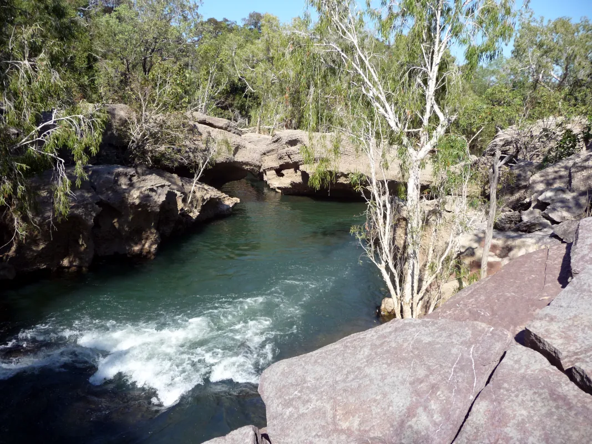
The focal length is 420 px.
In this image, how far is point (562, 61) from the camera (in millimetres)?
28188

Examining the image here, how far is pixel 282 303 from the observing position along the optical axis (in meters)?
9.70

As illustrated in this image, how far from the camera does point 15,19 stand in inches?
381

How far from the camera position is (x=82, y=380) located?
681 centimetres

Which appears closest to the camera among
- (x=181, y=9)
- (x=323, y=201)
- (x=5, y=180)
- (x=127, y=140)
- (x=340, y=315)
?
(x=5, y=180)

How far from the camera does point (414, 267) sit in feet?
25.9

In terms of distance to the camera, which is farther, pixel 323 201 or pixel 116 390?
pixel 323 201

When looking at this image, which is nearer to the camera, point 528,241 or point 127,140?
point 528,241

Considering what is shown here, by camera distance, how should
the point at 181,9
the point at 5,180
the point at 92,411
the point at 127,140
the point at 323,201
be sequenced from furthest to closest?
the point at 181,9
the point at 323,201
the point at 127,140
the point at 5,180
the point at 92,411

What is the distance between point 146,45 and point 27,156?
1876 centimetres

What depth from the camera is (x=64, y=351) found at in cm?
756

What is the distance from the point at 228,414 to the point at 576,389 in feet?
14.5

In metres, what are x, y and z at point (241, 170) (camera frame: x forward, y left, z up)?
(20.61, 2.69, 2.54)

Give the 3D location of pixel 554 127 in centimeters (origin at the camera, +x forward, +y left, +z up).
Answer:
(1497, -921, 337)

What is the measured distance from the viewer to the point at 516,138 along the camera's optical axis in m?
15.2

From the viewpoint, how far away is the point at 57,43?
9578 mm

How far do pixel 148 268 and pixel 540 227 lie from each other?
1005 cm

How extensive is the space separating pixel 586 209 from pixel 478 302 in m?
4.97

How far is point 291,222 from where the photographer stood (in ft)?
56.6

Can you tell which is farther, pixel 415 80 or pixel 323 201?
pixel 323 201

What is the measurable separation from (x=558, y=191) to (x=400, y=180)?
18.5ft

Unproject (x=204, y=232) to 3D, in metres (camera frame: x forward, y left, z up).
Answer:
(15.57, 3.39, -0.38)

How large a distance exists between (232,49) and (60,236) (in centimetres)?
2682
